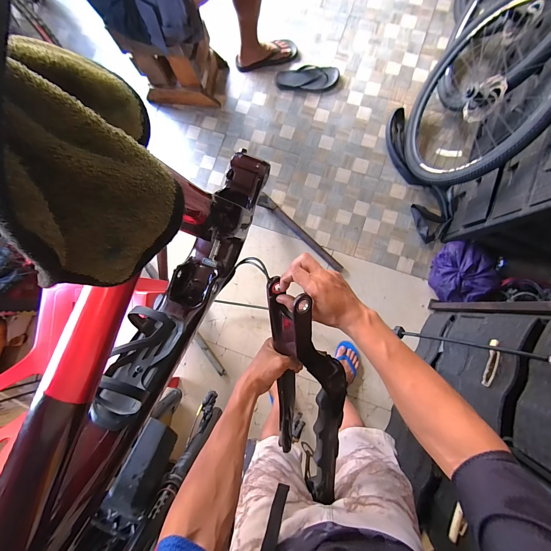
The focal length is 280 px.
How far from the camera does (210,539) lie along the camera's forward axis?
340 millimetres

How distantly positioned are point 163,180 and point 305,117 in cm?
147.1

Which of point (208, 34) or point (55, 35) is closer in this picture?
point (208, 34)

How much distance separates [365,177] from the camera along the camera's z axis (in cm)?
133.4

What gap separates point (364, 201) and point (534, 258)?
682 millimetres

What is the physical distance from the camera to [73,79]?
0.432ft

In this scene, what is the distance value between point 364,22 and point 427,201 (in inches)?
38.52

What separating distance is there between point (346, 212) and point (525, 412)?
957 mm

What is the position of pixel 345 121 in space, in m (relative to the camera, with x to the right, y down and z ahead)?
(0.347, -0.758, 1.367)

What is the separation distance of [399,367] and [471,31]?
4.562ft

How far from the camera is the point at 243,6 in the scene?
1.188m

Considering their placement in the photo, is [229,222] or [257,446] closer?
[229,222]

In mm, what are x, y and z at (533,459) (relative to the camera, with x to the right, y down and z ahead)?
(517, 368, 554)

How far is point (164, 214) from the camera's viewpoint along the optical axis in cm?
13.6

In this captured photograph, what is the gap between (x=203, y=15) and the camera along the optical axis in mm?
1244

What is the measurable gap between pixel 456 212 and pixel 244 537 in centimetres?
135.9

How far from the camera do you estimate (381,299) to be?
1260 millimetres

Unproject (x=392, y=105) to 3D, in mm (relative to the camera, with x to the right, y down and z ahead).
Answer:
(570, -827, 1346)

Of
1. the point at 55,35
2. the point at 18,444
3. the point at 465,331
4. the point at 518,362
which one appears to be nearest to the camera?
the point at 18,444

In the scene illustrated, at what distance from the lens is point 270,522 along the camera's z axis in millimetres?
484

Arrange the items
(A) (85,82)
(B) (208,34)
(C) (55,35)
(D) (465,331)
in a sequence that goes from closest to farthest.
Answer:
(A) (85,82), (D) (465,331), (B) (208,34), (C) (55,35)

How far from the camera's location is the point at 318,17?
1412mm

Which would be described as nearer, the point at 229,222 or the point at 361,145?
the point at 229,222
